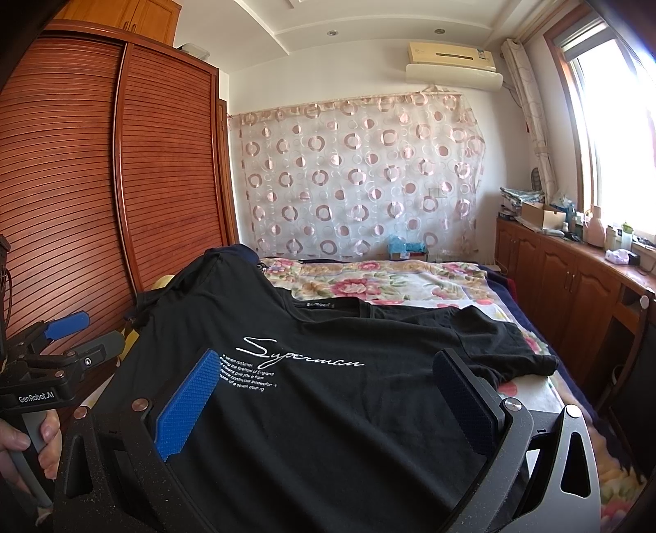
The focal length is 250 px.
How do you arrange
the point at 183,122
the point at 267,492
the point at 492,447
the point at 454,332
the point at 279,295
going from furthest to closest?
the point at 183,122 → the point at 279,295 → the point at 454,332 → the point at 267,492 → the point at 492,447

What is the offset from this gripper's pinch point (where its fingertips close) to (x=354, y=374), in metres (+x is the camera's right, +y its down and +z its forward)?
(0.037, 0.083, 0.181)

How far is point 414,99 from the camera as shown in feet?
5.266

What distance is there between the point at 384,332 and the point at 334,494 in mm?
254

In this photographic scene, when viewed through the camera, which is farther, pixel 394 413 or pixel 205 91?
pixel 205 91

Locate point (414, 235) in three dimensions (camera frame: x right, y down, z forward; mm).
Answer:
(736, -369, 2006)

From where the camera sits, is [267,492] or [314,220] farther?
[314,220]

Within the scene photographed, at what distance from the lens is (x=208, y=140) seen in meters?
1.141

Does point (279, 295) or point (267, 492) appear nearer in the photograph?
point (267, 492)

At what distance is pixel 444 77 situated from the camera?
1.382 metres

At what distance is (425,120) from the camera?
165.2cm

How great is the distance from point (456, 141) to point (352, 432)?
217.6 centimetres

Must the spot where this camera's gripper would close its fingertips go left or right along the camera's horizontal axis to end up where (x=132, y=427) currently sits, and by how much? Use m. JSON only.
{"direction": "left", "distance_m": 0.061}

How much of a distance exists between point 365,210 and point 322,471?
202.8cm

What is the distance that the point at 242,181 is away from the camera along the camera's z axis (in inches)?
84.43

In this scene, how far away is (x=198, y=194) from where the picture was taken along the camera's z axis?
1.145m

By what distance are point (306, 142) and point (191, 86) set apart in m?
1.164

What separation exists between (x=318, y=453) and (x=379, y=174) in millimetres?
2042

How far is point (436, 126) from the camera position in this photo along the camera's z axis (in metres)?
1.648

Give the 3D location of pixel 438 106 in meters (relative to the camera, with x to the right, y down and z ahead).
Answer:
(0.926, -1.415, 1.574)

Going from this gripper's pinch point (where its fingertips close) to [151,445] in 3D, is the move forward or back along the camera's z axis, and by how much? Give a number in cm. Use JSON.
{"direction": "back", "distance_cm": 8.1}

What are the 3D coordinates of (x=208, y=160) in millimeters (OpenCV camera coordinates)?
(-636, -650, 1175)

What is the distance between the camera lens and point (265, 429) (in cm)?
22.8

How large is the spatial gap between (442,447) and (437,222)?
2018 millimetres

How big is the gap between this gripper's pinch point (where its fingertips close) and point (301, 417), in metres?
0.160

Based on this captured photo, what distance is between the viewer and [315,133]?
6.199 feet

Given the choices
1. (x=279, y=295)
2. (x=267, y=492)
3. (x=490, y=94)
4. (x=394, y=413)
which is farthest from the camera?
(x=490, y=94)
